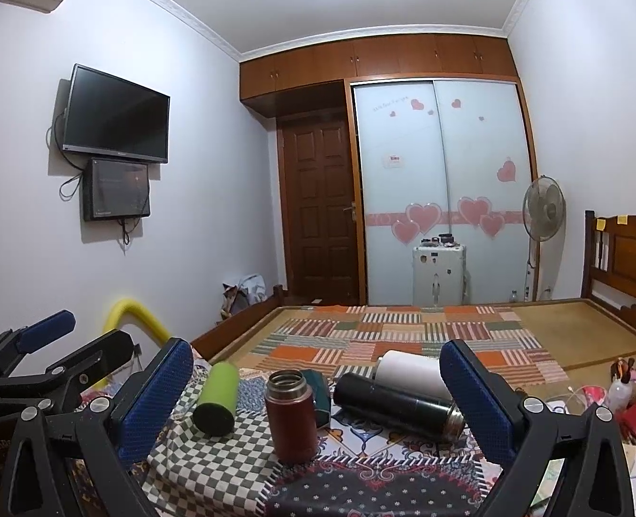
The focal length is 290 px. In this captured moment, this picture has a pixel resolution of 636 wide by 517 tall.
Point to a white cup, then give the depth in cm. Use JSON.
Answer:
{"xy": [412, 372], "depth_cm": 41.1}

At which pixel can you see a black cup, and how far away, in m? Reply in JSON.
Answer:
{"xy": [395, 406], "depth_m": 0.363}

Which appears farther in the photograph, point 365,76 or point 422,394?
point 365,76

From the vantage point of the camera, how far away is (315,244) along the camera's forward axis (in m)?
3.108

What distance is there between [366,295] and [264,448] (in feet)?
6.946

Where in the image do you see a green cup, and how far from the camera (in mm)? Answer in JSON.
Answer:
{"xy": [217, 398], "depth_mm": 389}

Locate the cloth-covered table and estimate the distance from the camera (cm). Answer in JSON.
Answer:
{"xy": [371, 488], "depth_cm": 26.1}

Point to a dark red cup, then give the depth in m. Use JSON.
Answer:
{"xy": [291, 415], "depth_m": 0.305}

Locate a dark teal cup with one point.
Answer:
(319, 395)

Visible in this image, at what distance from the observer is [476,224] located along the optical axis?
2072 mm

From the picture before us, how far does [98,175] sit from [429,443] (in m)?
1.492

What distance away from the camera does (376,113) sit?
2182 millimetres

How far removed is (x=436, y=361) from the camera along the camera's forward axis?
41.4 cm

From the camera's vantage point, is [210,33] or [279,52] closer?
[210,33]

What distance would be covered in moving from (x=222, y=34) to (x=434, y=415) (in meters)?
2.801

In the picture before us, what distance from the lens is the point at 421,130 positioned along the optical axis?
209.8 centimetres

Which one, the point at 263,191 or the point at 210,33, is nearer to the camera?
the point at 210,33

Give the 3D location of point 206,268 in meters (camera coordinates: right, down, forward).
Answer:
(-0.797, 0.070, 1.998)

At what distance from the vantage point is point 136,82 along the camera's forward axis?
123.2cm

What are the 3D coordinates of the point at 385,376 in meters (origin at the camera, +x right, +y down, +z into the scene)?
(0.107, 0.188, 0.434)

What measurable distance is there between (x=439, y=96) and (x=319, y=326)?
2.017 m

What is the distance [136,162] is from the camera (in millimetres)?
1268

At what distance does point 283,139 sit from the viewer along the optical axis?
3046 mm
